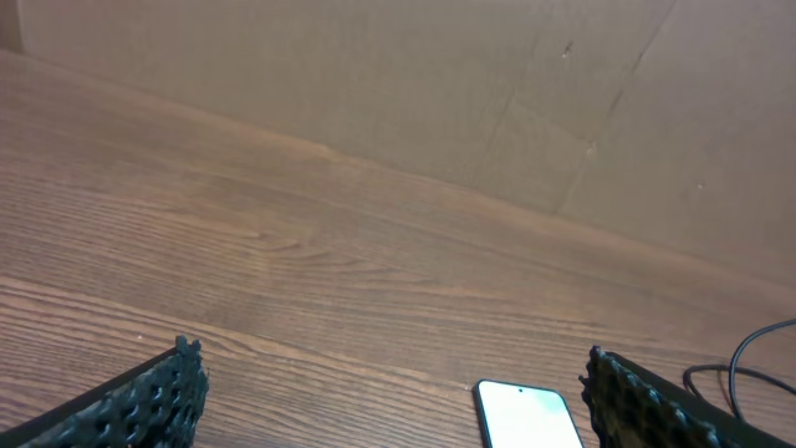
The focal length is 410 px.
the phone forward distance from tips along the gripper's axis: 0.136 m.
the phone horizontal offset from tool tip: 0.093 m to the right.
